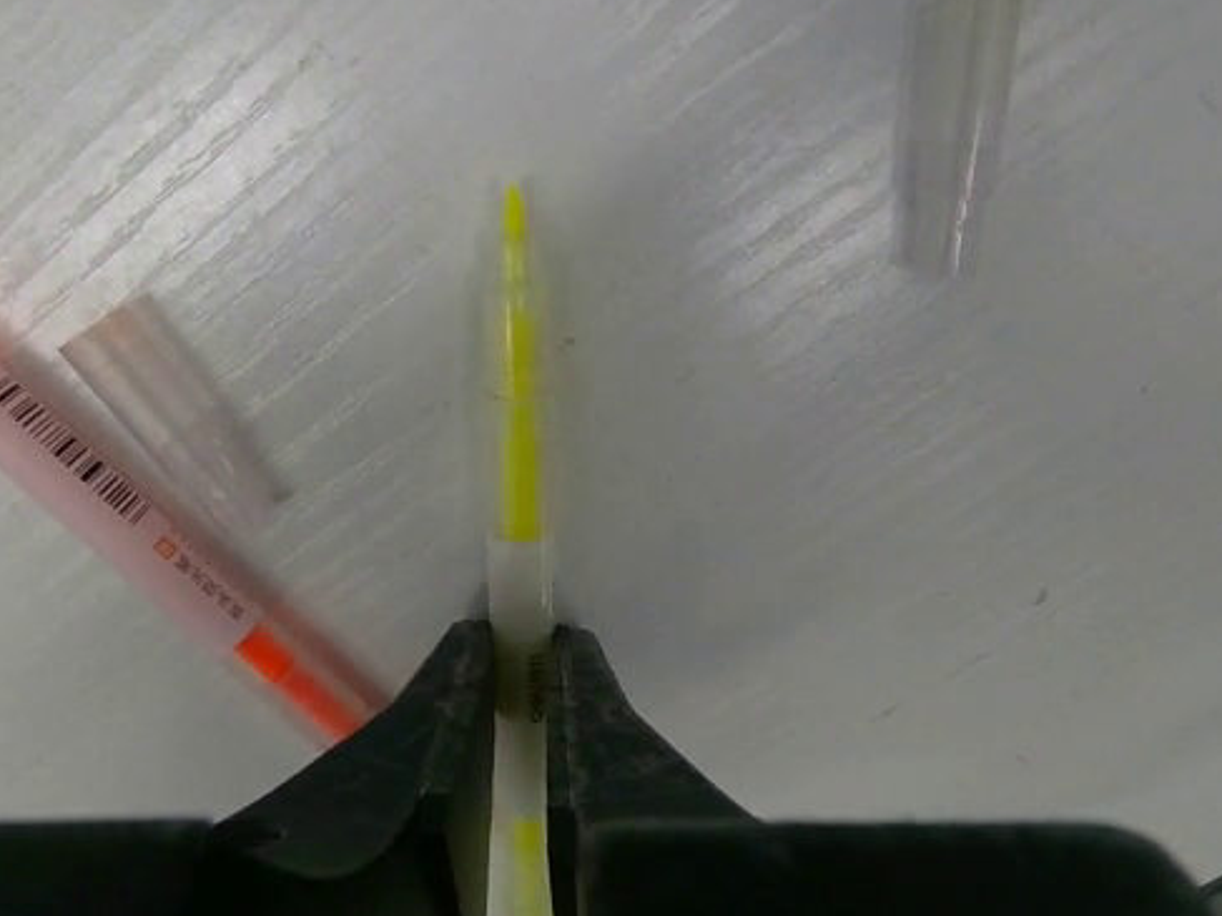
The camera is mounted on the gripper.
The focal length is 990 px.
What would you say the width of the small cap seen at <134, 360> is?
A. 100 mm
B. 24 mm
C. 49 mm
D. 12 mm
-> D
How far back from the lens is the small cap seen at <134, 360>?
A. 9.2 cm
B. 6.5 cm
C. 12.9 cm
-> C
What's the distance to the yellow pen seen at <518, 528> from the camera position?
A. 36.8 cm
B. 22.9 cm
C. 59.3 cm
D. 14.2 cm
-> D
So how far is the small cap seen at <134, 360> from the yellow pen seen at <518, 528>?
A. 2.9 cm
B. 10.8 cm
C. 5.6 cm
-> C
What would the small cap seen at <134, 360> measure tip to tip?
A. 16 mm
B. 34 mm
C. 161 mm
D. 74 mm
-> B
